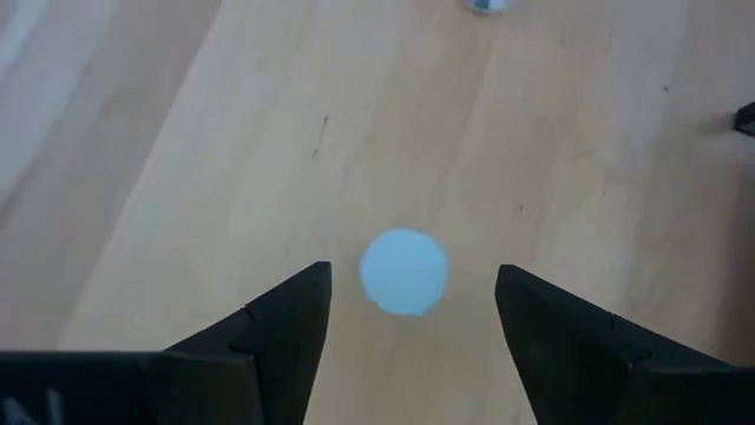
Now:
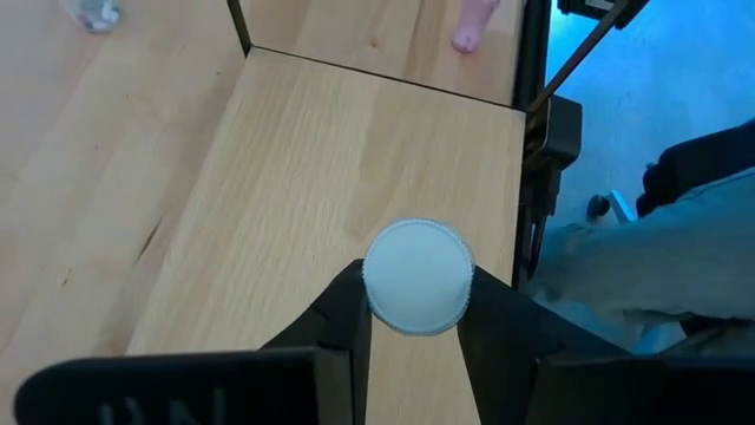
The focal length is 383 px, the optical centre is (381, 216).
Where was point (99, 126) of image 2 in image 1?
[517, 171]
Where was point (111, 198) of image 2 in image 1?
hidden
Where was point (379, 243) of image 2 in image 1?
moved
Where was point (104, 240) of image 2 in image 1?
hidden
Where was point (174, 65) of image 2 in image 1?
[601, 71]
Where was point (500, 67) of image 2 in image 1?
out of view
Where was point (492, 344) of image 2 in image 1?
on the gripper
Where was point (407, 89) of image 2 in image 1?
out of view
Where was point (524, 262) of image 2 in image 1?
out of view
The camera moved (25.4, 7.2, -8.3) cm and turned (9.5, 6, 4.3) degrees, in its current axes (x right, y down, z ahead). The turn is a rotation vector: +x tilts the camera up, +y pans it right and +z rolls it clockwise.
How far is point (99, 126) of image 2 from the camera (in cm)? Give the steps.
Same point in image 1: (517, 171)
Lens distortion: small
With the camera's turn undone = (517, 171) rotated by (-9.5, -6, -4.3) degrees = (471, 227)
Parallax in x = 471 - 99 = 372 px
Pixels from centre = 471 - 381 = 90 px
Depth = (focal length * move right - pixels from centre * move ahead) / parallax = (383 * 25.4 - 90 * (-8.3)) / 372 = (9728.2 - (-747)) / 372 = 10475.2 / 372 = 28.2 cm
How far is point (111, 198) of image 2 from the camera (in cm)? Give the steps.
Same point in image 1: hidden, so can't triangulate
Estimated depth: about 26.2 cm
